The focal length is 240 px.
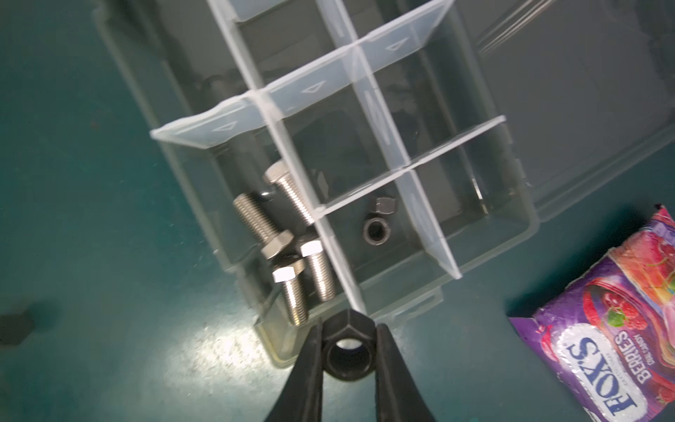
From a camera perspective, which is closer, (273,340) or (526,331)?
(273,340)

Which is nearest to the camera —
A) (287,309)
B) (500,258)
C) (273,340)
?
(273,340)

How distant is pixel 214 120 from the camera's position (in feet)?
0.460

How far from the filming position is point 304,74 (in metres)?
0.135

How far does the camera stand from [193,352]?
0.648 feet

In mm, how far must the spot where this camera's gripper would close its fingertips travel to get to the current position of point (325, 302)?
107

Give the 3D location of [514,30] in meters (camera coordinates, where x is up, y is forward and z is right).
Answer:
(0.131, 0.192, 0.136)

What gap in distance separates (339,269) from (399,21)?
13.6 cm

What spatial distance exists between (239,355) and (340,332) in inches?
6.74

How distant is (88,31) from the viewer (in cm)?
17.8

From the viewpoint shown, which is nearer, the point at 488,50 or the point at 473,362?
the point at 488,50

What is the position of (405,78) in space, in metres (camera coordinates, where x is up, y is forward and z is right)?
(0.094, 0.189, 0.047)

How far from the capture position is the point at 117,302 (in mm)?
192

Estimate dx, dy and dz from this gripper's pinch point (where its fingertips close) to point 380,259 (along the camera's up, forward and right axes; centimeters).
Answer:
(0.7, 10.4, 3.0)

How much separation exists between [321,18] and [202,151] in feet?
0.429

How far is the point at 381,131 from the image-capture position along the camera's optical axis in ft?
0.542

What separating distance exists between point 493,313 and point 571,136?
157mm

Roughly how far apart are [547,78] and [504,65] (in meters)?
0.039

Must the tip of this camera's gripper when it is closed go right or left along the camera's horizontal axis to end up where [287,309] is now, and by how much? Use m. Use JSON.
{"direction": "left", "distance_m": 0.044}

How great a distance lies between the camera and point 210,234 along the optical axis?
14.5cm

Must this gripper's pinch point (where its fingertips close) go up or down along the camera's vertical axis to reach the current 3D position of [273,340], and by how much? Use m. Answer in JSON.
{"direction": "down", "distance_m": 0.034}

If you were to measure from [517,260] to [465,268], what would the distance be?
87mm

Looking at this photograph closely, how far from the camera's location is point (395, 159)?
6.47 inches

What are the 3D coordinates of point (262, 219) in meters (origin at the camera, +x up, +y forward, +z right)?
(-0.011, 0.177, -0.062)

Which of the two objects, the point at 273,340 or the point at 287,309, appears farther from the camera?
the point at 287,309

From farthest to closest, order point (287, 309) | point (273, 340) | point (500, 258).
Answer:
1. point (500, 258)
2. point (287, 309)
3. point (273, 340)

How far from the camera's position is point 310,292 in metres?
0.194
